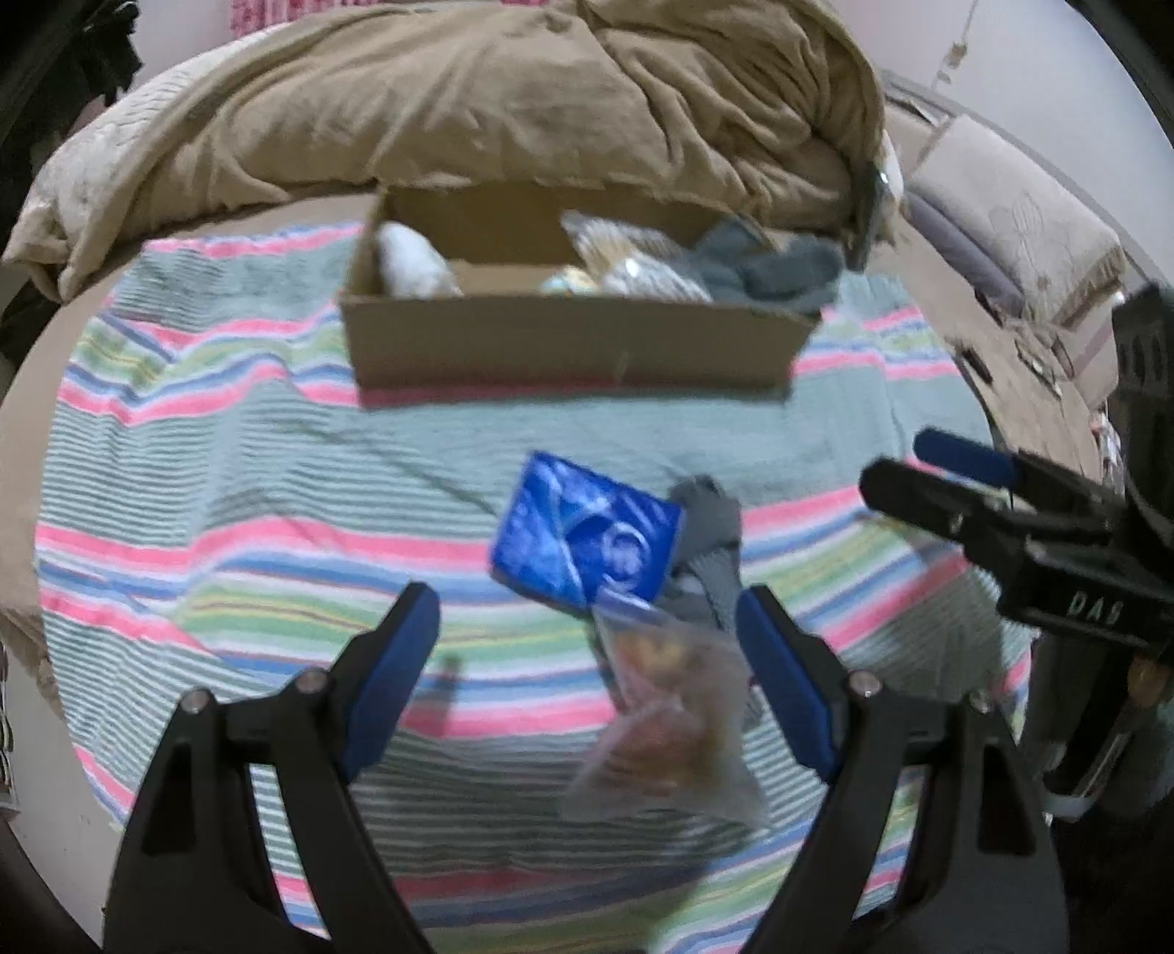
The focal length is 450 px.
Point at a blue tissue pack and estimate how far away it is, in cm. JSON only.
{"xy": [577, 531], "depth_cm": 18.9}
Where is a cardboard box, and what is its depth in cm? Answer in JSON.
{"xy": [507, 336], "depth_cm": 20.4}
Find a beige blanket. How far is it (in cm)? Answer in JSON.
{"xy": [752, 107], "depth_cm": 38.5}
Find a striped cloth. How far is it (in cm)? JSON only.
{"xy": [234, 514], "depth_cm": 16.4}
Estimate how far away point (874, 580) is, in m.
0.19
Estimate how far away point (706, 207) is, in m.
0.27
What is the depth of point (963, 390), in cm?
33.4
